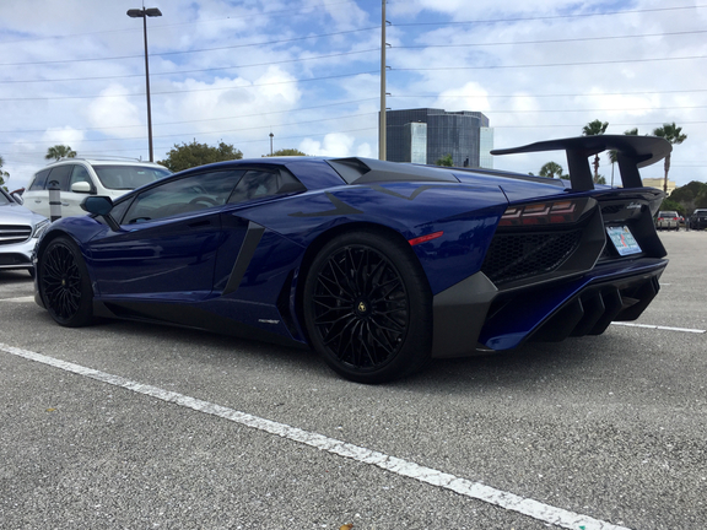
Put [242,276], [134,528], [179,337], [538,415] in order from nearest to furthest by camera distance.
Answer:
1. [134,528]
2. [538,415]
3. [242,276]
4. [179,337]

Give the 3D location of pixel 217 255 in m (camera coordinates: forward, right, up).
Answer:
(3.64, -0.78, 0.05)

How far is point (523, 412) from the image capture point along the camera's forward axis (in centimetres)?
270

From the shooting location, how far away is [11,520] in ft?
6.08

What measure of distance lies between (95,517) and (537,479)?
1375 millimetres

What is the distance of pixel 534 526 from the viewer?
1754 millimetres

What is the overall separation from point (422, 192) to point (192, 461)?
1556 mm

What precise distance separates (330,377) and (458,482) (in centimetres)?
135

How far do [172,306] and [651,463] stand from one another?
9.20 feet

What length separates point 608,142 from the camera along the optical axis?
115 inches

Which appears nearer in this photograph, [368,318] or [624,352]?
[368,318]

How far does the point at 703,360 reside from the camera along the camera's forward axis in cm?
357

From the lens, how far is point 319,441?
7.93 ft

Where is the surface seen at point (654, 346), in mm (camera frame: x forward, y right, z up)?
(3914, 1885, -510)

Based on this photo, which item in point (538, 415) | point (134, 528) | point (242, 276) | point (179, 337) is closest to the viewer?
point (134, 528)

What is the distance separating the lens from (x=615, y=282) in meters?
3.02

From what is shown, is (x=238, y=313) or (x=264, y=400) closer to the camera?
(x=264, y=400)

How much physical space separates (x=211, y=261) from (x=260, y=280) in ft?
1.38

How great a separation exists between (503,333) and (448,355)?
267 millimetres

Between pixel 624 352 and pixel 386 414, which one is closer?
pixel 386 414

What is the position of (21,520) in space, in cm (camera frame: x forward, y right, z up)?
(185, -97, -75)

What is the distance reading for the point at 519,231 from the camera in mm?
2808

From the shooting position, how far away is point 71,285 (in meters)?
4.62
